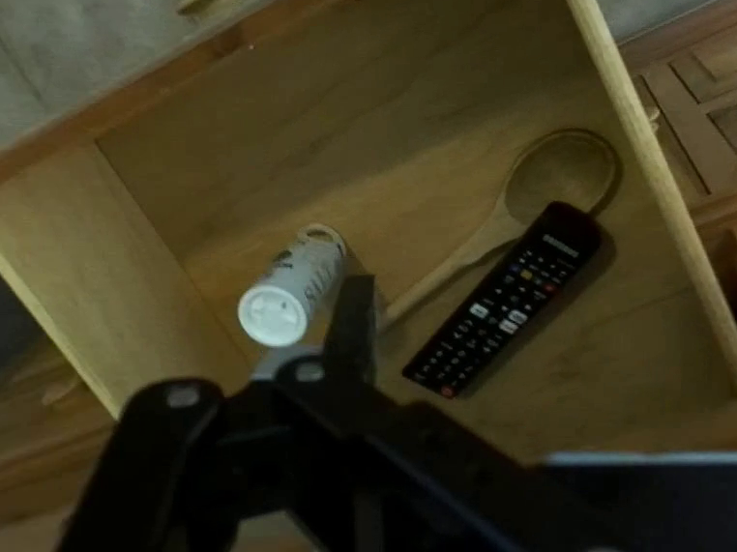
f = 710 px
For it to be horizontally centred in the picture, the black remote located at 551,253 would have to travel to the left.
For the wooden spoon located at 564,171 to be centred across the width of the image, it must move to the left.
